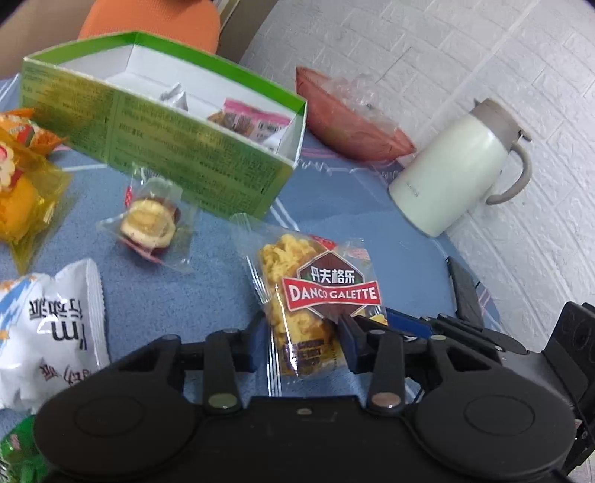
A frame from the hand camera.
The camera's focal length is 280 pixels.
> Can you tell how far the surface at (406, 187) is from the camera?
41.8 centimeters
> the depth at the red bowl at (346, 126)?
36.0 centimeters
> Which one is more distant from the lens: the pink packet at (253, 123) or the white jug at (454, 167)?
The white jug
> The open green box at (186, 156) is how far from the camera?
16.7 centimeters
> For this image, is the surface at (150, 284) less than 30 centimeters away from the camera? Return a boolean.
True
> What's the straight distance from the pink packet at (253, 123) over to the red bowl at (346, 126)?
16.7 centimeters
